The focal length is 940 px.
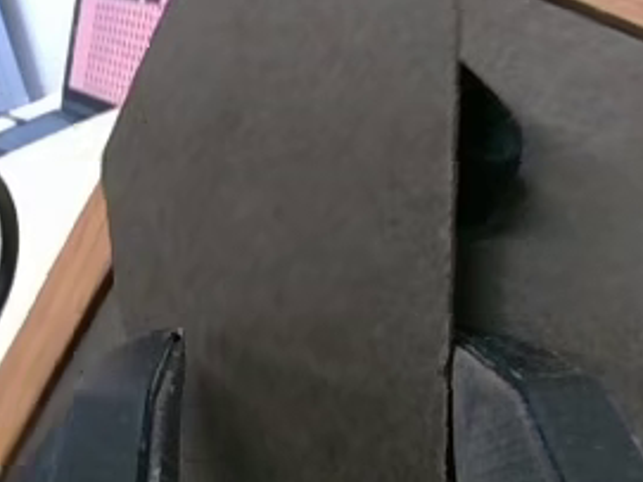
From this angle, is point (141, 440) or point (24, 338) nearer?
point (141, 440)

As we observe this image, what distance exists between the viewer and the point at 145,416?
0.08m

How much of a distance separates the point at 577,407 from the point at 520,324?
0.03 meters

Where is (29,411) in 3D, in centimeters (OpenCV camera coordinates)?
(-4.2, 2.5, 13.1)

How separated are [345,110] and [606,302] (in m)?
0.03

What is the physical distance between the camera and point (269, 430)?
103 millimetres

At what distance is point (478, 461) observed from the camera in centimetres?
8.4

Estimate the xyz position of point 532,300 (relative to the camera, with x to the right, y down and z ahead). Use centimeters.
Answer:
(2.2, 0.6, 10.3)

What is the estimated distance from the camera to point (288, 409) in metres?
0.10

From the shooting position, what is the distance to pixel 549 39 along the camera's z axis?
107mm

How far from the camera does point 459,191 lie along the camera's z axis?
10.5 centimetres

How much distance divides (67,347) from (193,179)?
0.03m

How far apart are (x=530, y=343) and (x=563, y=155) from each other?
0.02m

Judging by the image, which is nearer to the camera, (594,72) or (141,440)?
(141,440)

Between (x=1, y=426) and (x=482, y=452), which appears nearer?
(x=482, y=452)

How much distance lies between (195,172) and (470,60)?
34 millimetres

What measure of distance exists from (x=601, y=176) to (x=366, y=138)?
0.03m

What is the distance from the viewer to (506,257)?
10.4cm

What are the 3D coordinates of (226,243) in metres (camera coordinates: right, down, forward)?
(-0.011, 0.000, 0.108)

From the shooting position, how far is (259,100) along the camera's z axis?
0.353 feet

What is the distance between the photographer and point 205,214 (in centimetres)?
10.9
